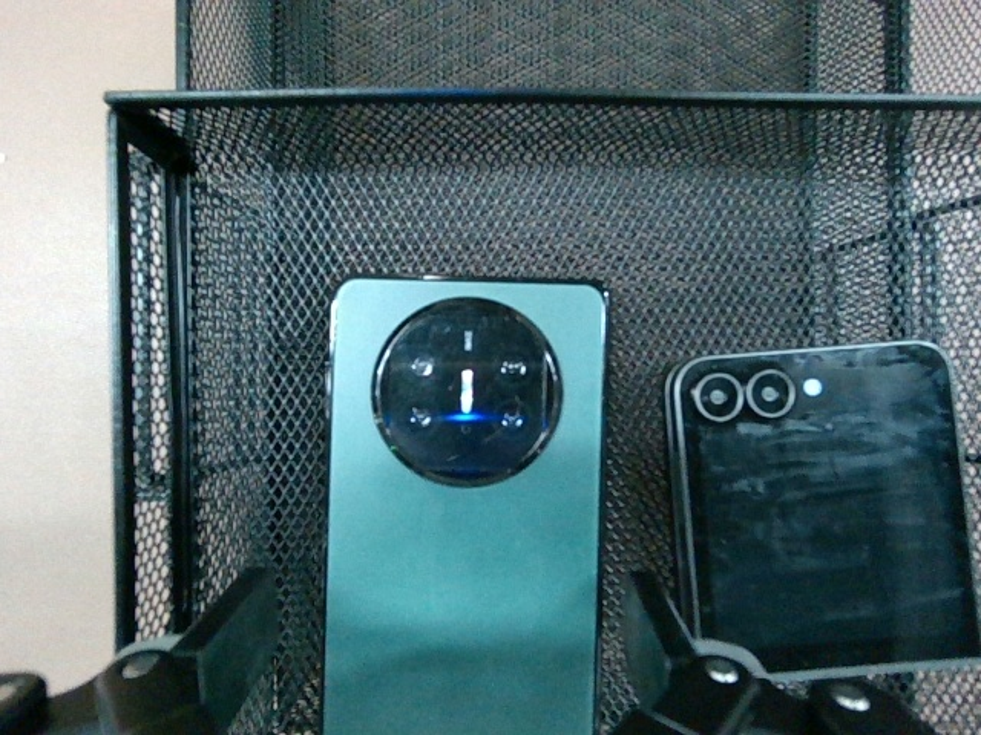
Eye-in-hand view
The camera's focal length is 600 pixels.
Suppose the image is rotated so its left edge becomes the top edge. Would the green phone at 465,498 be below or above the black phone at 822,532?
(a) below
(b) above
(b)
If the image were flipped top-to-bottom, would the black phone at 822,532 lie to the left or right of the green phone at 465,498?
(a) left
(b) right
(b)
